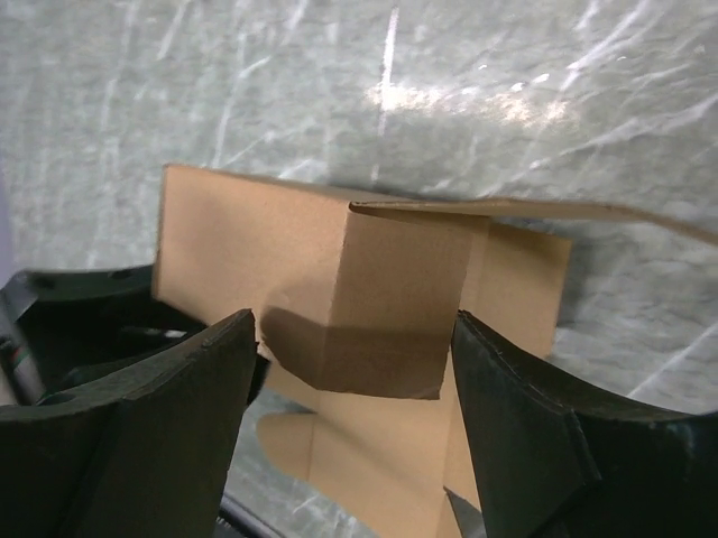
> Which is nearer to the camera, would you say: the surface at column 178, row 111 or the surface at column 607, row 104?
surface at column 607, row 104
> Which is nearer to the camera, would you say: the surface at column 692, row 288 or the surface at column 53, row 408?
surface at column 53, row 408
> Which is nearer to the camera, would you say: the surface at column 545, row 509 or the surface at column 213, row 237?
surface at column 545, row 509
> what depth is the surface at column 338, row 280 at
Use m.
0.137
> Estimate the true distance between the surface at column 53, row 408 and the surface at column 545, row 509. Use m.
0.080
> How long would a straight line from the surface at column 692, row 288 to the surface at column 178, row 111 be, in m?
0.332
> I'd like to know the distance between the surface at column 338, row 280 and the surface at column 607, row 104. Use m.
0.138
